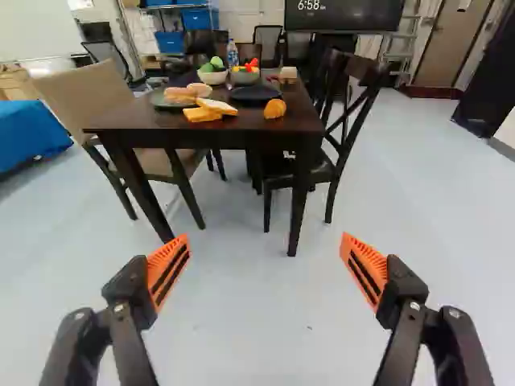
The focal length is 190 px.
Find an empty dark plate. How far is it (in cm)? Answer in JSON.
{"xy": [254, 94], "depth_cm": 88.2}
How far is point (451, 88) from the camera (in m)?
3.83
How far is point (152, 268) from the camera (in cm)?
12.8
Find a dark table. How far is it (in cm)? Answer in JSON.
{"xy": [218, 139], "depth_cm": 62.0}
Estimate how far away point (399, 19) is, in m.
2.57
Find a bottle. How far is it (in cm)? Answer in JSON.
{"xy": [232, 54], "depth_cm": 100.6}
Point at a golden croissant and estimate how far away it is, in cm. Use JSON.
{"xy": [274, 109], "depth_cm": 65.6}
